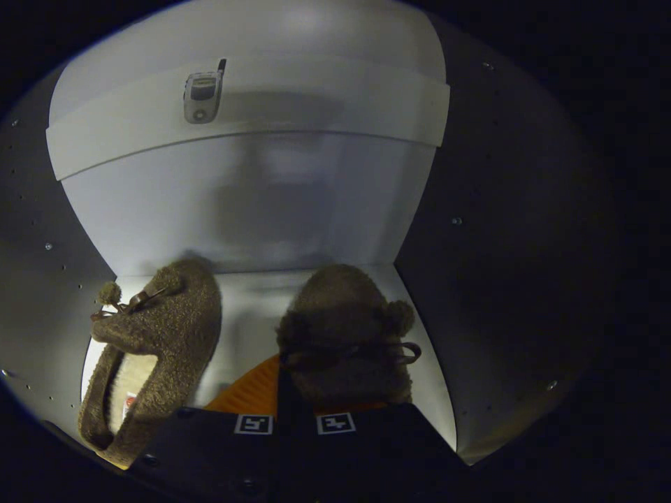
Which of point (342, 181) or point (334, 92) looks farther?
point (342, 181)

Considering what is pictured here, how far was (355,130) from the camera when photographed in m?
0.142

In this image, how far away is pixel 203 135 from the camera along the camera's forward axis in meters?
0.118

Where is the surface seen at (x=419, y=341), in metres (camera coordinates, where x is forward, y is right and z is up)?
(0.188, 0.082, -0.094)

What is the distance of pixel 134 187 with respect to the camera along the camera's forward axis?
0.410 ft

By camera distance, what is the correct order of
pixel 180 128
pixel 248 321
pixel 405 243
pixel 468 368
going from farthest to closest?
pixel 405 243
pixel 248 321
pixel 468 368
pixel 180 128

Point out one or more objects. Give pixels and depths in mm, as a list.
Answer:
- white shoe cabinet (262, 209): 177 mm

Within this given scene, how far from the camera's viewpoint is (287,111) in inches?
4.79

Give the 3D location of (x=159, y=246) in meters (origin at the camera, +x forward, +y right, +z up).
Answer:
(0.176, -0.169, 0.008)

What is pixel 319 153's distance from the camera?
0.495ft

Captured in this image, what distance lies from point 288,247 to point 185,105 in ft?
0.549

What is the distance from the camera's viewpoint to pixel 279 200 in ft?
0.569

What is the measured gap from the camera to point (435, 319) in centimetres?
18.6

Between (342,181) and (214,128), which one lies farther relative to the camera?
(342,181)

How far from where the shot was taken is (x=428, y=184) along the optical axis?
186 mm

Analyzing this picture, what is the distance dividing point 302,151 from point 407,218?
0.403ft

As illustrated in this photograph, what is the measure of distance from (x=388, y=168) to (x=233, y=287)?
0.185 m

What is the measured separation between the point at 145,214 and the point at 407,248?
0.840 ft
